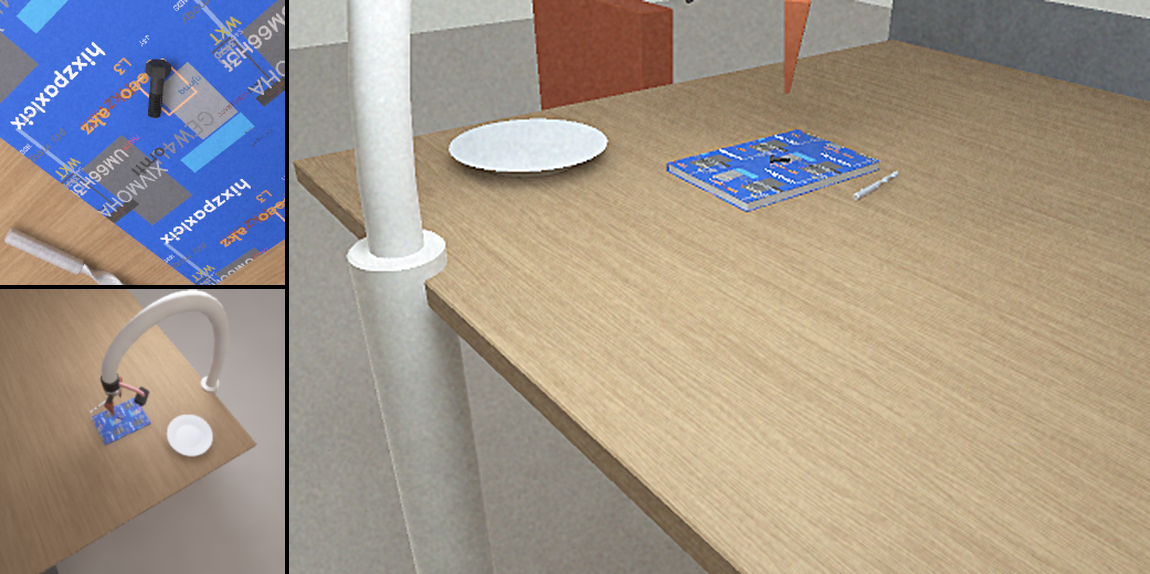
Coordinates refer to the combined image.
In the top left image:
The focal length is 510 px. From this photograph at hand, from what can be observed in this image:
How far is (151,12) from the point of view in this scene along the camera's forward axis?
0.677ft

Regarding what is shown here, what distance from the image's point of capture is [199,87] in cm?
22.4

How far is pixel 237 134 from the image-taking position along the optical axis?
0.776ft

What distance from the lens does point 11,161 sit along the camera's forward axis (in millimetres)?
260

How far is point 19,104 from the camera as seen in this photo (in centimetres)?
22.9

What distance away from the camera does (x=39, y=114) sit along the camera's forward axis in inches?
9.11
